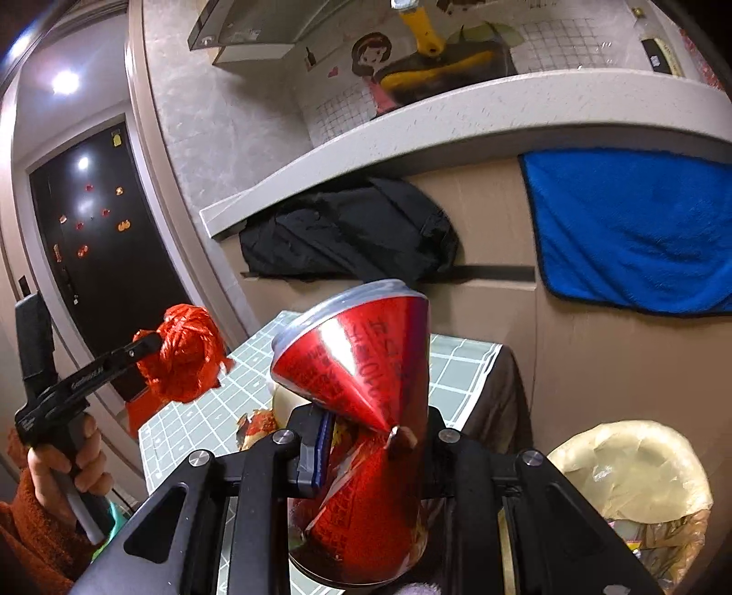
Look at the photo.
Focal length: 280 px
Prompt: Estimate the camera's range to the crushed red can at column 366, row 412. Report lengths in inches. Use a full sentence.
Response: Seen from the camera, the crushed red can at column 366, row 412 lies at a depth of 3 in.

Prompt: What's the range from the camera to the surface at column 449, row 258 (inches)? Use a full sentence.
Response: The camera sees the surface at column 449, row 258 at a depth of 14 in.

Prompt: The surface at column 337, row 224 is it farther from camera than the surface at column 232, row 198? Write 1 for yes and 0 for no.
Response: 0

Prompt: Is the distance from the camera to the surface at column 142, row 257 greater than the distance to the surface at column 209, row 259? Write 1 for yes and 0 for no.
Response: 1

Prompt: The surface at column 452, row 101 vs the surface at column 404, row 71: is the first one farther from the camera? Write 1 for yes and 0 for no.
Response: 0

Prompt: Distance from the surface at column 337, row 224 to the crushed red can at column 366, row 412 (inches)? Use a full sentence.
Response: In the real scene, the crushed red can at column 366, row 412 and the surface at column 337, row 224 are separated by 16 in, point to point.

